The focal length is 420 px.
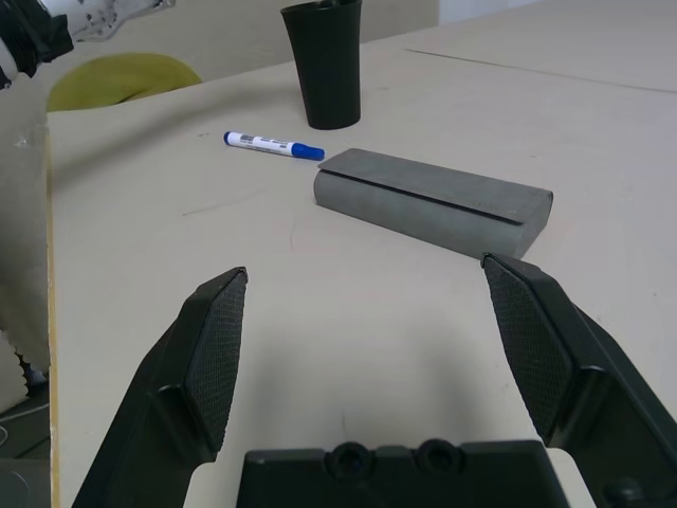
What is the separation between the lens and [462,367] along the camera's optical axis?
0.616ft

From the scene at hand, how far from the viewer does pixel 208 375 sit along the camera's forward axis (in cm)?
9.1

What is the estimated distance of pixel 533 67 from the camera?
53.4 centimetres

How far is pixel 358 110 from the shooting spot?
0.420 meters

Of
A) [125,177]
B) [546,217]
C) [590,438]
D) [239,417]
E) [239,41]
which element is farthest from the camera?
[239,41]

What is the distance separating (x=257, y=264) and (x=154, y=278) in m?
0.062

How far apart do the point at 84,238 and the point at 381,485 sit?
29.7 cm

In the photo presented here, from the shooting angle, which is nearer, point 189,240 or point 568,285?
point 568,285

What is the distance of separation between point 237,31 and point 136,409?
1.129m

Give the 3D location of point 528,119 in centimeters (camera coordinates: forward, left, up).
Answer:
(39.4, -18.5, 12.8)

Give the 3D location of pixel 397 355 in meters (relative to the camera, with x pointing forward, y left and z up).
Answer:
(0.195, -0.030, -0.048)

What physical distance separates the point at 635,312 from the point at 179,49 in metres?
1.054

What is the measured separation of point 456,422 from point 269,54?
44.36 inches

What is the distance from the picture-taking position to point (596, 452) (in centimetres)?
8.1

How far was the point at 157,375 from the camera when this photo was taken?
3.19 inches

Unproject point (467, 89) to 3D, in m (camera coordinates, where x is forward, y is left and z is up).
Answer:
(0.483, -0.155, 0.191)

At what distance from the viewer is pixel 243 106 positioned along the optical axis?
51.7 cm

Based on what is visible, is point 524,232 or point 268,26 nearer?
point 524,232

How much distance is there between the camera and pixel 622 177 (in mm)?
294

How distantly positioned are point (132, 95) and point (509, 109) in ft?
2.756

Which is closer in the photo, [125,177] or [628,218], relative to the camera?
[628,218]

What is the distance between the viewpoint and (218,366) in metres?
0.098

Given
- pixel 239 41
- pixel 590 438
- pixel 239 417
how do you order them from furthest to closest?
pixel 239 41 > pixel 239 417 > pixel 590 438
